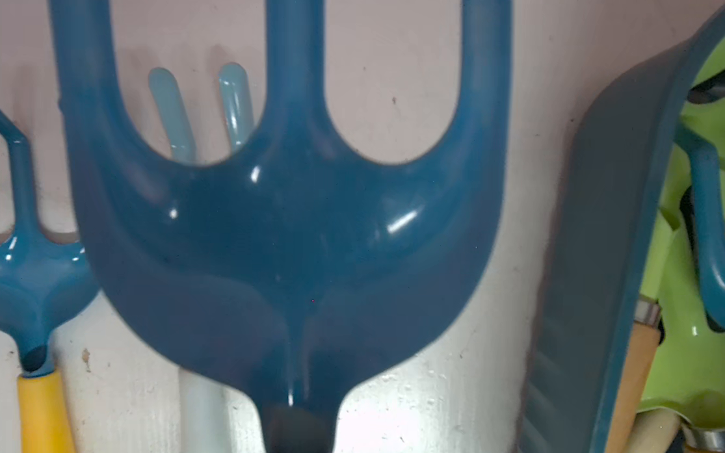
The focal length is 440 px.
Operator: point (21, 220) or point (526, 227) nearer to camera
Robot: point (21, 220)
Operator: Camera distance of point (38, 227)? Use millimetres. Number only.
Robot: 173
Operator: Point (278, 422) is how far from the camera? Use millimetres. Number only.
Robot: 77
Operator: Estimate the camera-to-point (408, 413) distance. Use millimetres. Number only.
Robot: 210
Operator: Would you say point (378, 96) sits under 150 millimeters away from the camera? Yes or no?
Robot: No
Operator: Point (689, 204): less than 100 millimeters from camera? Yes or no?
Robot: No
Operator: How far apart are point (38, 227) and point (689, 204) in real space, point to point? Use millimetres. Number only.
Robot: 267
